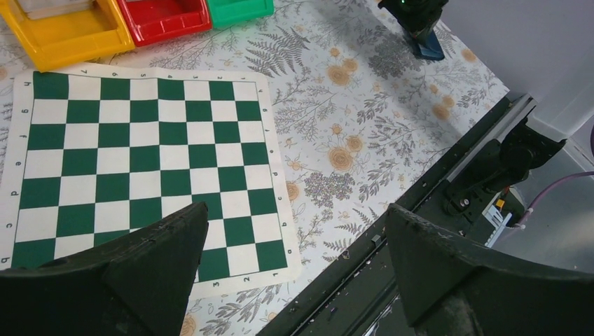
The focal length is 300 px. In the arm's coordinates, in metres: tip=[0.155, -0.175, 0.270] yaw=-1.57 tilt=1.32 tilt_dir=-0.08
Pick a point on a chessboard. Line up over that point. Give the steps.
Chessboard: pixel (139, 141)
Going straight down, the gripper lands at: (238, 269)
Gap right in the picture: about -0.145 m
Gap up in the picture: about 0.159 m
Picture right, in the arm's axes = (cos(yaw), sin(yaw)) = (cos(-1.57), sin(-1.57)) = (0.001, -1.000)
Picture up, in the arm's axes = (-sin(yaw), cos(yaw)) = (1.000, 0.001)
Move = gap right * picture right + gap up * picture up = -0.145 * (0.001, -1.000) + 0.159 * (1.000, 0.001) = (0.159, 0.145) m
Target = tip + move = (0.155, -0.175) + (0.159, 0.145) = (0.314, -0.030) m
Length of the move = sqrt(0.159^2 + 0.145^2) = 0.215 m
Lined up before moving (within 0.02 m)? 0.215 >= 0.02, so no
